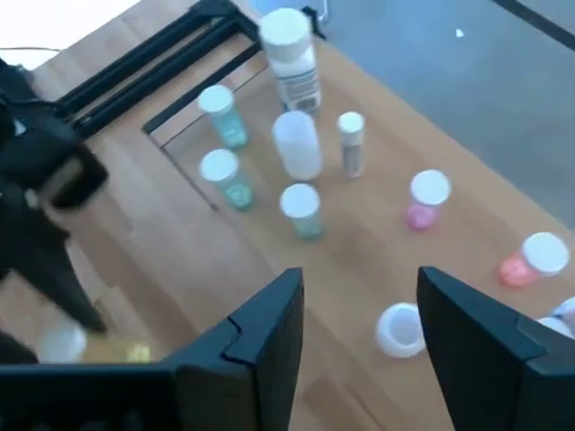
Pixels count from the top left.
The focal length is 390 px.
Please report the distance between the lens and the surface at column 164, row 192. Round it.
Approx. 21 inches.
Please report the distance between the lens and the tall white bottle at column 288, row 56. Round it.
Approx. 12 inches.
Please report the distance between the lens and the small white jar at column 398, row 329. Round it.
Approx. 9 inches.
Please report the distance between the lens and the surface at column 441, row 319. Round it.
Approx. 3 inches.
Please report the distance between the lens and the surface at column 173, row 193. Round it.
Approx. 21 inches.
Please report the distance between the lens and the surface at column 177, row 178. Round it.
Approx. 22 inches.
